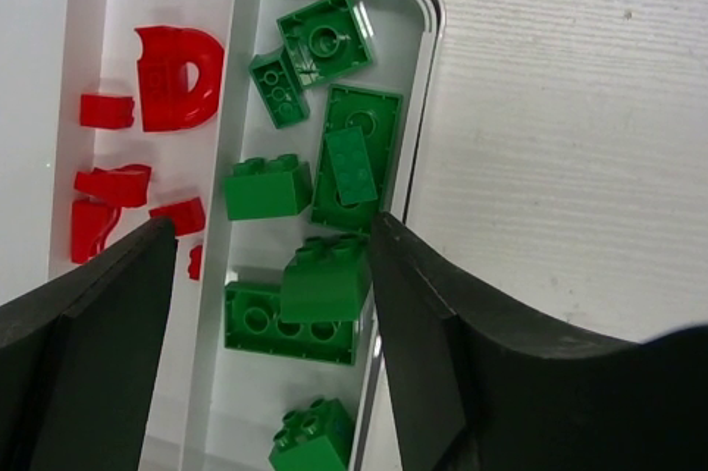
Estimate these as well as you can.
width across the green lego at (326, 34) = 35 mm.
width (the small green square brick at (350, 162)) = 15 mm.
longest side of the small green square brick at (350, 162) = 31 mm.
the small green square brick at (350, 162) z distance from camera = 244 mm.
